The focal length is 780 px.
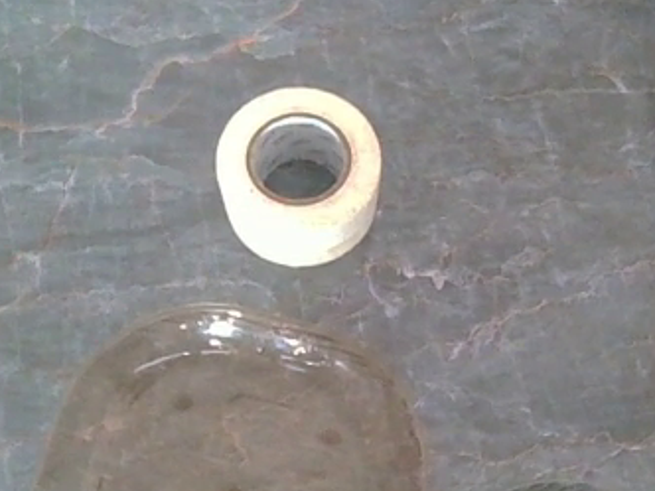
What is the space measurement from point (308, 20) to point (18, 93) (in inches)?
5.49

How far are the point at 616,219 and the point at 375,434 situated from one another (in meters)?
0.148

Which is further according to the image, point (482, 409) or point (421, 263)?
point (421, 263)

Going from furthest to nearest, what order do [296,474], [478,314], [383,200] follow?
[383,200] > [478,314] > [296,474]

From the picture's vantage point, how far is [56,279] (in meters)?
0.338

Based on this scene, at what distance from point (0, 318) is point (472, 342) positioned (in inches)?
7.82

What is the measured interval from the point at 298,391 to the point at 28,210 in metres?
0.144

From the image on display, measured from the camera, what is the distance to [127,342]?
32.4 cm

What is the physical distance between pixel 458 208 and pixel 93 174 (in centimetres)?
16.4

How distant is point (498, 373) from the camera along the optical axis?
322 millimetres

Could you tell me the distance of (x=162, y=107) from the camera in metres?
0.370

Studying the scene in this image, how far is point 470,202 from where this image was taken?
0.352 metres

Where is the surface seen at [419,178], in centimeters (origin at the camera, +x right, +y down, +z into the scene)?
(4.2, -3.0, 35.7)

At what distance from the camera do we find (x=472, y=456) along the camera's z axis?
0.308 metres

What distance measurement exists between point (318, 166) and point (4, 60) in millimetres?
157

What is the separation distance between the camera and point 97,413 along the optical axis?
315mm

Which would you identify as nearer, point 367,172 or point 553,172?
point 367,172

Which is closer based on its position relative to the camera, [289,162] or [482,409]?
[482,409]

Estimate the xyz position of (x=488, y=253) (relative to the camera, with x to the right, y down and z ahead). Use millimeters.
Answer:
(72, 4, 343)

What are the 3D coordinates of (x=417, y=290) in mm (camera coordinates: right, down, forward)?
(39, 20, 336)

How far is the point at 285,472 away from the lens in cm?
30.6

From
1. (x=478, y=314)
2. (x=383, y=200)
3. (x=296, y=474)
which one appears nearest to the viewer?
(x=296, y=474)

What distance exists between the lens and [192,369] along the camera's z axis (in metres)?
0.319
